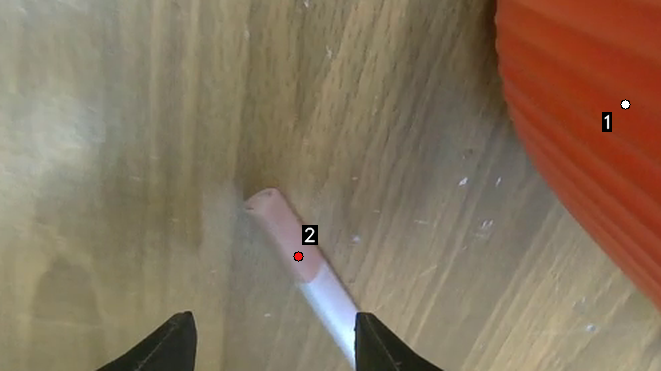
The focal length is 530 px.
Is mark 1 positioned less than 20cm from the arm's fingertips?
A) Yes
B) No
A) Yes
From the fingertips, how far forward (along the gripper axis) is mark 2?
3.0cm
